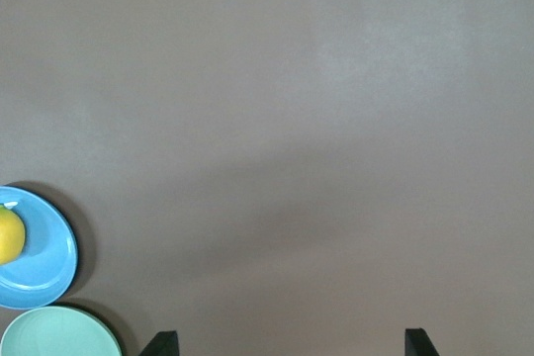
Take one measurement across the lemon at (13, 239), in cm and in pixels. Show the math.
Physical size ≈ 7.3 cm
Edges: (13, 212), (13, 260)
Apparent size = 260 - 212 = 48 px
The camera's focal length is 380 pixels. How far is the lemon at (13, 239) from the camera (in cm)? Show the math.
Depth = focal length * physical size / apparent size = 380 * 7.3 / 48 = 57.8 cm
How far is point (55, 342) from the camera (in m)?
0.631
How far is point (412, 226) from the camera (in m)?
0.571
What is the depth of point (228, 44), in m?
0.525
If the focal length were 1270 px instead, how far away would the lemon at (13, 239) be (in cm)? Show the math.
Depth = focal length * physical size / apparent size = 1270 * 7.3 / 48 = 193.1 cm
